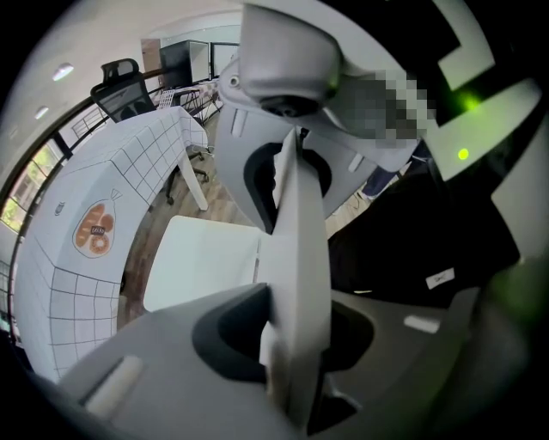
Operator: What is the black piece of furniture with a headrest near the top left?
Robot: It is an office chair.
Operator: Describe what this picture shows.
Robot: A fisheye view shows a grey gripper in an office-like room, with a table under a white grid-patterned cover on the left, a black office chair behind it, and a dark item with a small white label on the right.
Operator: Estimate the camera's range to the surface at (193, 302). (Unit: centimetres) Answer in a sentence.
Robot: The camera depth at the surface at (193, 302) is 6.2 cm.
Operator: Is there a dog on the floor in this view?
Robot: No, there is no dog on the floor.
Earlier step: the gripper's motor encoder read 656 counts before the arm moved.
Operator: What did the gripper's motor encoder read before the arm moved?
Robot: 656 counts
